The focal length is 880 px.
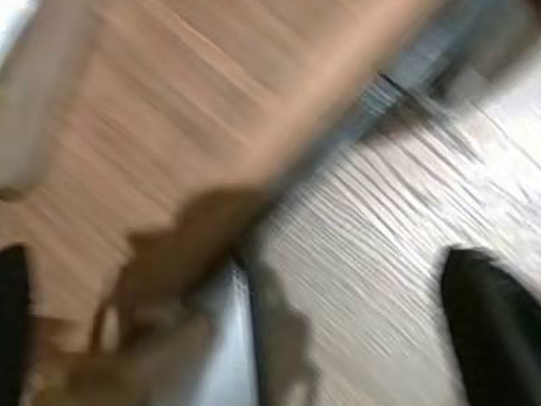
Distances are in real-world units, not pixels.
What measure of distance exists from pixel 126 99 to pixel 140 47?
0.020 meters

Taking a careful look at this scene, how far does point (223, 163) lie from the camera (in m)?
0.339

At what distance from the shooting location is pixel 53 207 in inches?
13.60

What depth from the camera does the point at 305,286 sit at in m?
0.852

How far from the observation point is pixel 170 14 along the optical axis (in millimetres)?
341

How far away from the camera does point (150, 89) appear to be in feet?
1.122

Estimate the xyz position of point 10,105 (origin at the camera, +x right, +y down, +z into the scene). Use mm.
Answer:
(-88, -32, 291)

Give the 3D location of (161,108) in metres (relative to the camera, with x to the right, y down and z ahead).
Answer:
(-0.043, -0.036, 0.342)

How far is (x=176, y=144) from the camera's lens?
1.120 ft

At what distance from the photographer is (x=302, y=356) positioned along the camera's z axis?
850 millimetres

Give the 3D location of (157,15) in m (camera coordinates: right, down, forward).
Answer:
(-0.044, -0.071, 0.341)

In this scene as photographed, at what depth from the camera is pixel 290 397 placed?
33.49 inches

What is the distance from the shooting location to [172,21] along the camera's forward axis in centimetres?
34.1
